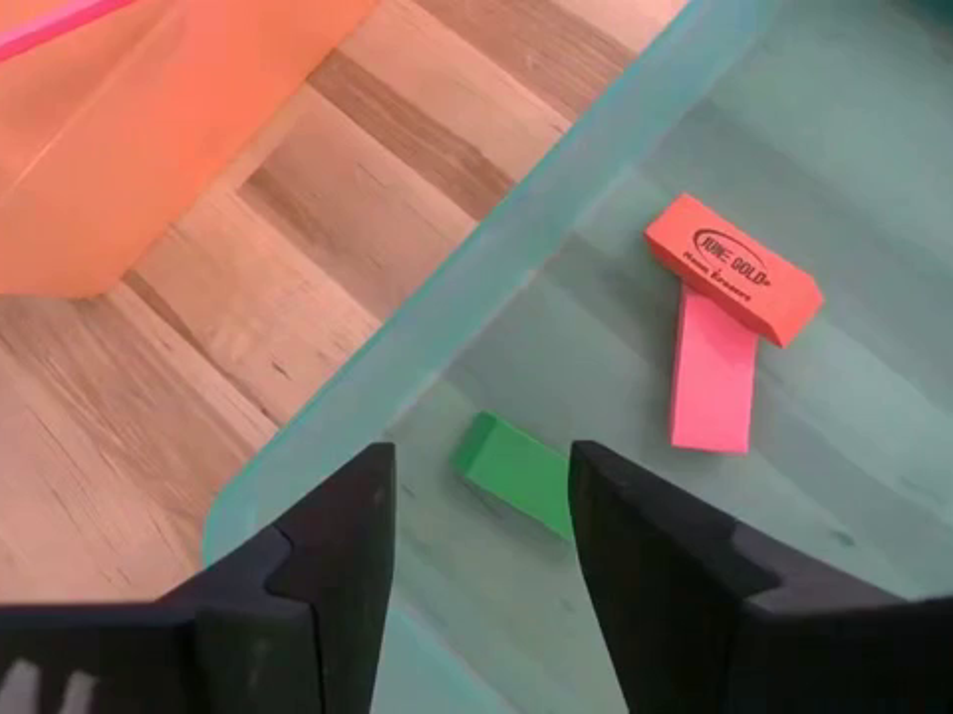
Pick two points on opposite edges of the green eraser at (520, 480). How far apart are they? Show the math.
Real size: about 2.1 cm
Endpoints: (507, 504), (543, 442)
Apparent size = sqrt((543 - 507)^2 + (504 - 442)^2) = 72 px
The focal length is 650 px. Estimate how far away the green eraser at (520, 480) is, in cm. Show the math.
Distance from the camera = focal length * real size / apparent size = 650 * 2.1 / 72 = 19.0 cm
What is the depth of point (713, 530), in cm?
7.3
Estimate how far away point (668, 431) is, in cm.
19.3
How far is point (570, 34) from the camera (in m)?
0.21
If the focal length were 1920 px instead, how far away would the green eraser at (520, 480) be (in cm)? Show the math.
Distance from the camera = focal length * real size / apparent size = 1920 * 2.1 / 72 = 56.0 cm
